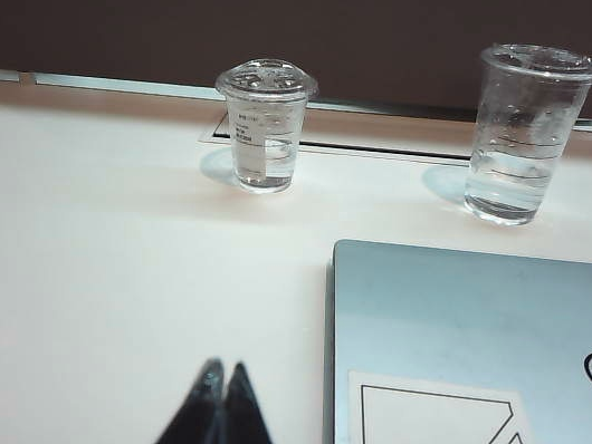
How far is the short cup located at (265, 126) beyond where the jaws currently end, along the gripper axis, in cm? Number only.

36.1

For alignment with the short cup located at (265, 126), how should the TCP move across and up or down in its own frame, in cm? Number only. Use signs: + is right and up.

-0.4, -10.3

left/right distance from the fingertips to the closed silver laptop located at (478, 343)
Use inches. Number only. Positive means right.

+5.1

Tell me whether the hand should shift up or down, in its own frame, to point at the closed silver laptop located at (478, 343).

down

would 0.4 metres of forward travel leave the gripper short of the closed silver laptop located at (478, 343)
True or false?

False

